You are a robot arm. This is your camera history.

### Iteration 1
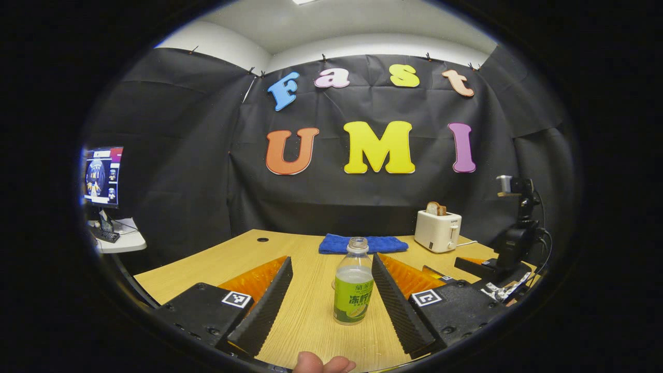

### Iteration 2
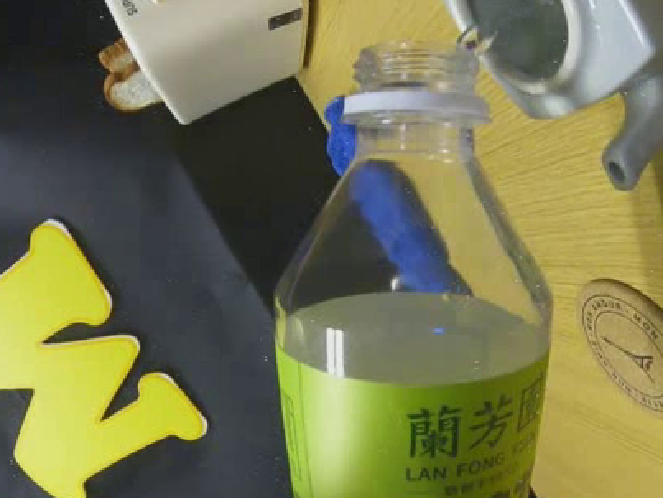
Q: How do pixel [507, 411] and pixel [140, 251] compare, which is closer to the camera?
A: Pixel [507, 411].
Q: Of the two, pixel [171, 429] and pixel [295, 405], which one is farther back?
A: Pixel [171, 429].
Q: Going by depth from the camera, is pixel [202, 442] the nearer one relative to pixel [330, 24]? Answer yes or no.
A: No.
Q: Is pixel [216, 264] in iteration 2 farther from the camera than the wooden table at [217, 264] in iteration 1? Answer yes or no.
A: Yes.
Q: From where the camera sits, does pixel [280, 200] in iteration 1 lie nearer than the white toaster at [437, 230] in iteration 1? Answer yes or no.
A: No.
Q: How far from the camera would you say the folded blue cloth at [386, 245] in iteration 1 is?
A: Roughly 56.7cm.
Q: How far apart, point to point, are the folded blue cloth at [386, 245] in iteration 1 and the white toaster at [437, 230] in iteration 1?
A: Roughly 20.0cm.
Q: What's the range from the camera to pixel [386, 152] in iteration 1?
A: Roughly 70.6cm.
